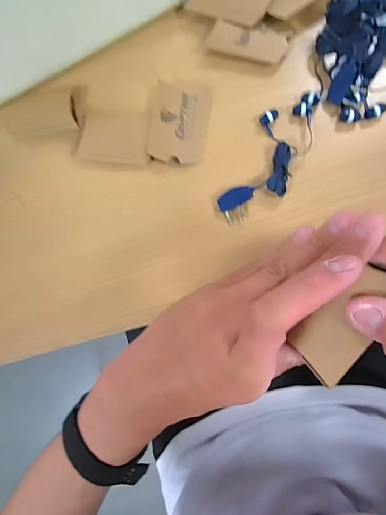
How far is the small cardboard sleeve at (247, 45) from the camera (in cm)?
32.3
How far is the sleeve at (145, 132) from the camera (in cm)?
33.1
